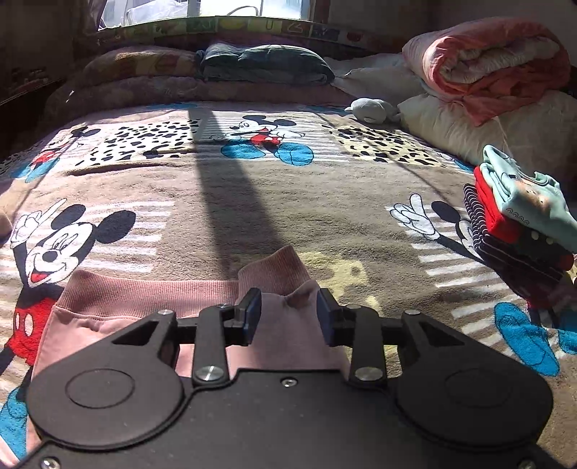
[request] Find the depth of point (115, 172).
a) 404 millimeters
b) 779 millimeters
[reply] a
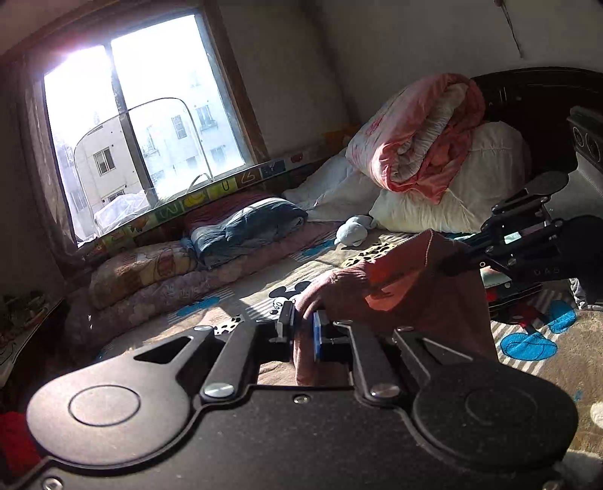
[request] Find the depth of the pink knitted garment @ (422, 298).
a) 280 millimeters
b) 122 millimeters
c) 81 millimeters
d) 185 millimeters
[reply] d
